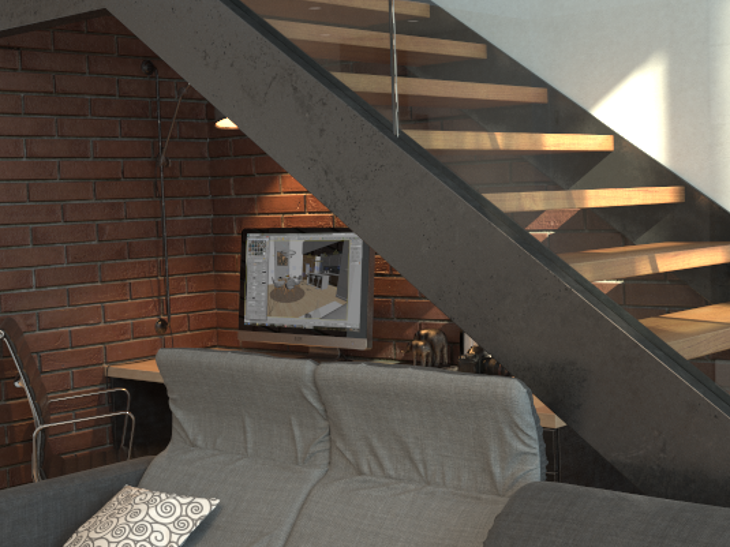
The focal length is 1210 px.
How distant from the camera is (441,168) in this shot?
117 inches

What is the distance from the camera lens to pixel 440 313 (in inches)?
178

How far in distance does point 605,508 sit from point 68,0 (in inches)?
96.5

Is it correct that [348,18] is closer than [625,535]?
No

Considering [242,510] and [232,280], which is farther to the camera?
[232,280]

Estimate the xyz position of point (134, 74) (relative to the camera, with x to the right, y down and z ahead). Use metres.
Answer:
(-0.95, -0.82, 5.04)

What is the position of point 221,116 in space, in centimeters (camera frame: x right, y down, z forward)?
(-54, -59, 461)

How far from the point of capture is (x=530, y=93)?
2784mm

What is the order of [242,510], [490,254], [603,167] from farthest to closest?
[242,510], [490,254], [603,167]

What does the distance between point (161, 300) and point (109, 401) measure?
49cm

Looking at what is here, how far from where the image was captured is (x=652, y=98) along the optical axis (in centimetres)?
257

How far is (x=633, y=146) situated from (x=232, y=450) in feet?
4.66

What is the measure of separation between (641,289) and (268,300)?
2.47 m

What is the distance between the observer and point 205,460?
3.35 m

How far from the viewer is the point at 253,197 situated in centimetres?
517

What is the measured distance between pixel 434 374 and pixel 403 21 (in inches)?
35.3

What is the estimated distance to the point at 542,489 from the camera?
256 cm

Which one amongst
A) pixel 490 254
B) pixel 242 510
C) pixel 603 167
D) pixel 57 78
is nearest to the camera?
pixel 603 167

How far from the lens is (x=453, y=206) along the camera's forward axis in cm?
290

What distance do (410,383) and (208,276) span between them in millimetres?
2643

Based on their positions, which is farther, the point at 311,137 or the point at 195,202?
the point at 195,202

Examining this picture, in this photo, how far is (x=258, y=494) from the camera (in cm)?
314

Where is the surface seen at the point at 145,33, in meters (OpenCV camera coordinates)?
(-0.66, -0.72, 3.65)
